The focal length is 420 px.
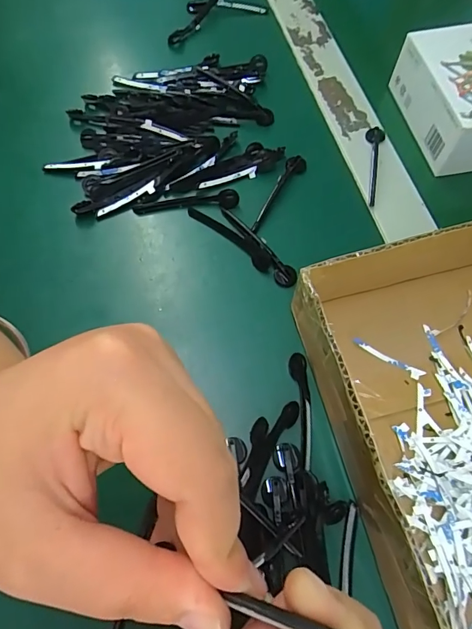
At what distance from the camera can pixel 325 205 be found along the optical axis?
1.007 ft

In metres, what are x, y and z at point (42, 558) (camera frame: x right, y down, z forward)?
(-0.048, 0.061, 0.105)

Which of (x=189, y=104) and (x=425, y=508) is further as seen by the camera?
(x=189, y=104)

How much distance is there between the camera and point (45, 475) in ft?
0.36

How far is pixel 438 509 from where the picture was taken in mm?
214

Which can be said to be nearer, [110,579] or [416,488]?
[110,579]

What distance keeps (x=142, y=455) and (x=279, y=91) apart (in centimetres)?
33.3

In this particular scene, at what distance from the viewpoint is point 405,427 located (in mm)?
234

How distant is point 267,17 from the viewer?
1.246ft

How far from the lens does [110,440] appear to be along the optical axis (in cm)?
10.4

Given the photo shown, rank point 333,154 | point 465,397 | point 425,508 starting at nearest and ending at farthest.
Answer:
1. point 425,508
2. point 465,397
3. point 333,154

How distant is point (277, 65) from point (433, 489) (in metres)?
0.34

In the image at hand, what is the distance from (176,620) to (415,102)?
1.188ft

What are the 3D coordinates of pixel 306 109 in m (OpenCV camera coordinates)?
(0.057, -0.166, 0.341)

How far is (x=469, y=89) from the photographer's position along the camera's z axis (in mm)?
293

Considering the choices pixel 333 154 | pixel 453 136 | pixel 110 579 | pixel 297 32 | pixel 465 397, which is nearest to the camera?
pixel 110 579

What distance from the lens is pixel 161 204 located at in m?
0.30

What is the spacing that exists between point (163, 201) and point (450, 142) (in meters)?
0.21

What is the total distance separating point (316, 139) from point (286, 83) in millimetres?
65

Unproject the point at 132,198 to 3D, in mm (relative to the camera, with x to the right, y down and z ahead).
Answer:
(-73, -82, 299)

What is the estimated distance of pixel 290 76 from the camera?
0.35 meters

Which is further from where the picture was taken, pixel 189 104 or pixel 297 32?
pixel 297 32

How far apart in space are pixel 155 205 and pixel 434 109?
0.697 feet
